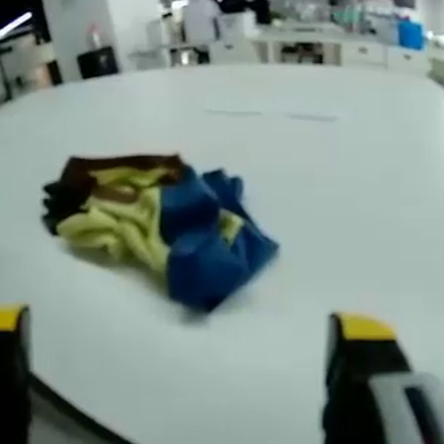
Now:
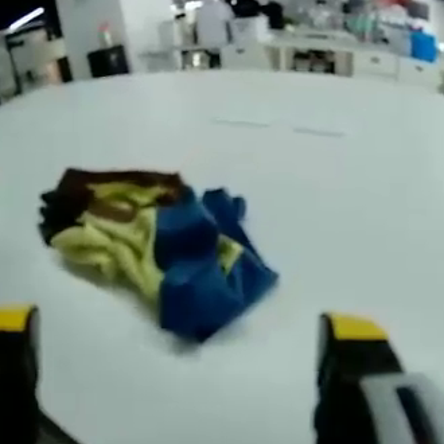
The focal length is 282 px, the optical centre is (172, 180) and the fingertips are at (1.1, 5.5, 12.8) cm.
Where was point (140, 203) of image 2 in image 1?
[143, 186]
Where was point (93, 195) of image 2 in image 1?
[96, 182]
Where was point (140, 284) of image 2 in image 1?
[148, 260]
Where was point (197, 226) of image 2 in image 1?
[198, 202]
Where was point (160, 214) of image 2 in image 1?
[164, 192]
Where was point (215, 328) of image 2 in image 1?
[222, 298]
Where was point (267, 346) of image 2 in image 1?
[272, 314]
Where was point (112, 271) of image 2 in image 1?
[119, 250]
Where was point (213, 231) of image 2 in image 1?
[215, 205]
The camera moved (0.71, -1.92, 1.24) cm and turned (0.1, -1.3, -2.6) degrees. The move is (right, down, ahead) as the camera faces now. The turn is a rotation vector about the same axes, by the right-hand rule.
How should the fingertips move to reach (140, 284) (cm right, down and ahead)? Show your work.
Match in image 1: (148, 260)
Lens distortion: too large to triangulate
Estimated depth ≈ 23.2 cm
Right of the camera ≈ -2.8 cm
Down from the camera ≈ 9.1 cm
From the fingertips = (right, down, depth) - fingertips = (-2.8, 9.1, 23.2) - (1.1, 5.5, 12.8) = (-3.9, 3.6, 10.4) cm
Would the fingertips close on that exact spot? no
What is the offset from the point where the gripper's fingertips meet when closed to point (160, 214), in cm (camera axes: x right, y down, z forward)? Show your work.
Match in image 1: (164, 192)
Lens distortion: small
Corrected for the turn = (164, 192) rotated by (-0.1, 1.3, 2.6) degrees = (170, 192)
Shift in y = 192 - 214 = -22 px
Pixels from centre = 192 - 180 = 12 px
Depth = (focal length × move down - pixels from centre × move ahead) / shift = (282 × (-1.92) - 12 × 1.24) / (-22) = (-541.44 - 14.88) / (-22) = -556.32 / (-22) = 25.3 cm
Right of the camera = (x - centre x) × depth / focal length = (160 - 172) × 25.3 / 282 = -1.1 cm
Down from the camera = (y - centre y) × depth / focal length = (214 - 180) × 25.3 / 282 = 3.1 cm
From the fingertips = (right, down, depth) - fingertips = (-1.1, 3.1, 25.3) - (1.1, 5.5, 12.8) = (-2.2, -2.4, 12.5) cm
Would the fingertips close on that exact spot? no
